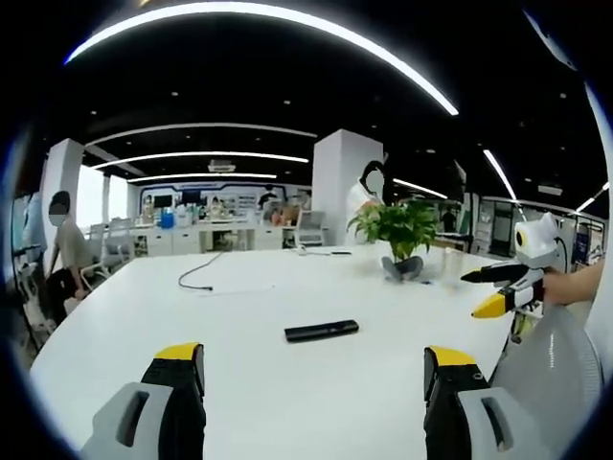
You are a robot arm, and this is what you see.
Input: What's the distance to point column 263, row 351 from the camera position?
a) 8 cm b) 31 cm c) 4 cm d) 16 cm
Output: b)
Input: How far is point column 305, row 234 located from point column 263, row 351?
a) 399 cm b) 263 cm c) 114 cm d) 173 cm
Output: b)
Input: Along the viewing direction, how far away is point column 190, row 149?
a) 92 cm b) 49 cm c) 323 cm d) 173 cm
Output: c)
Input: Would point column 469, row 232 be farther from the viewpoint than point column 248, row 170?
a) No b) Yes
Output: a)
Input: Report the depth value at point column 313, row 268.
a) 169 cm b) 83 cm c) 41 cm d) 20 cm
Output: b)
Input: Please verify whether the lens is less than 200 cm from point column 305, row 234.
a) No b) Yes
Output: a)
Input: Find the depth of point column 178, row 180.
a) 282 cm b) 556 cm c) 396 cm
Output: c)
Input: Judging from the image, how far is point column 248, row 170 from point column 313, row 268?
a) 433 cm b) 289 cm
Output: a)
